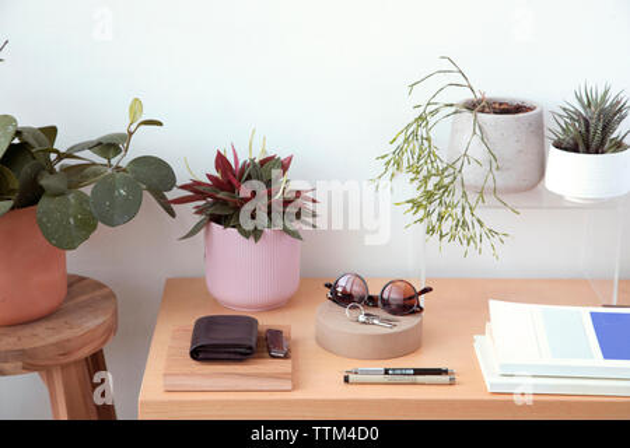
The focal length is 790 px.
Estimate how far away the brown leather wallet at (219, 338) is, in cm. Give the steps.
Edges: (190, 338), (257, 338)
True size across the view ≈ 9.7 cm
Apparent size = 257 - 190 = 67 px
Depth = focal length · true size / apparent size = 790 · 9.7 / 67 = 114.4 cm
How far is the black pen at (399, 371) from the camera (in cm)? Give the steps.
Edges: (345, 371), (452, 371)
True size across the view ≈ 15.4 cm
Apparent size = 452 - 345 = 107 px
Depth = focal length · true size / apparent size = 790 · 15.4 / 107 = 113.7 cm
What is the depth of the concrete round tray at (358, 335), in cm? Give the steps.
Edges: (314, 326), (422, 341)
True size across the view ≈ 16.4 cm
Apparent size = √((422 - 314)² + (341 - 326)²) = 109 px
Depth = focal length · true size / apparent size = 790 · 16.4 / 109 = 118.9 cm
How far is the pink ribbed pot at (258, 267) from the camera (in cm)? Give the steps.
Edges: (204, 265), (300, 265)
True size across the view ≈ 15.7 cm
Apparent size = 300 - 204 = 96 px
Depth = focal length · true size / apparent size = 790 · 15.7 / 96 = 129.2 cm
